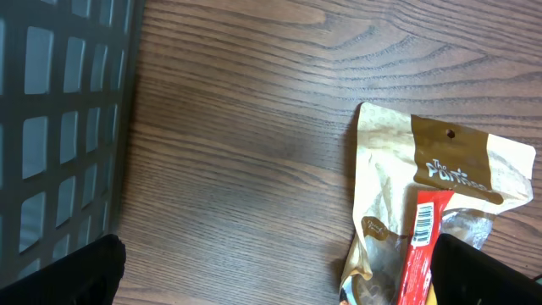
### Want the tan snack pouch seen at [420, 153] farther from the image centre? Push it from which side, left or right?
left

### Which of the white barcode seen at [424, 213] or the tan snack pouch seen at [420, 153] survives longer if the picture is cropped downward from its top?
the white barcode

